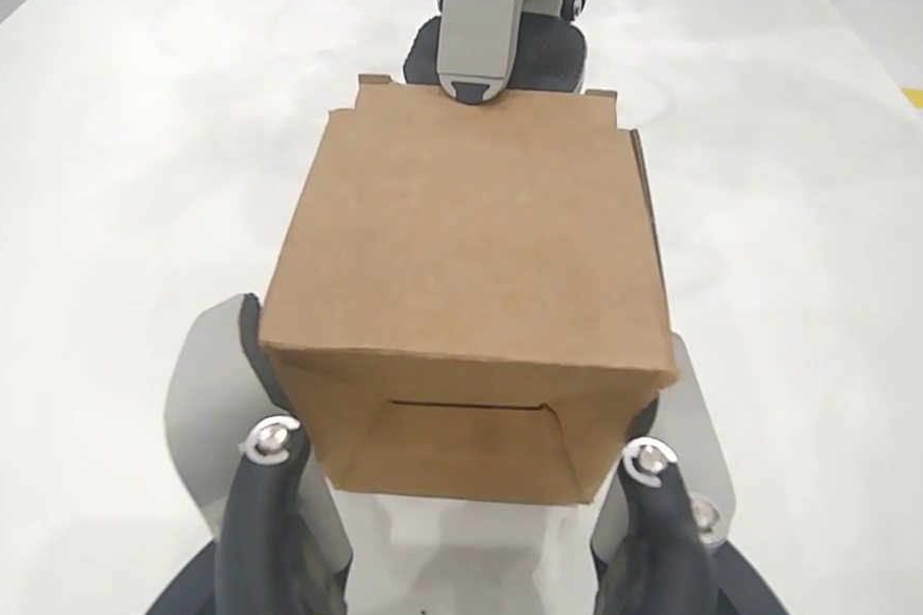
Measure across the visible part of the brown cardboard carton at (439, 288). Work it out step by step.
True span ≈ 7.8 cm
Endpoints: (273, 276), (665, 306)
Span in pixels = √((665 − 273)² + (306 − 276)²) = 393 px
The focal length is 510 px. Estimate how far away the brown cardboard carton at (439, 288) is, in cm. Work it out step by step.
Distance = focal length × true span / span in pixels = 510 × 7.8 / 393 = 10.1 cm
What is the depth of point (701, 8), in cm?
36.2
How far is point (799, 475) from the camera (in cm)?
17.0
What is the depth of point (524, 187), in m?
0.118
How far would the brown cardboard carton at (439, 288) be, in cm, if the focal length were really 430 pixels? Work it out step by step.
Distance = focal length × true span / span in pixels = 430 × 7.8 / 393 = 8.5 cm
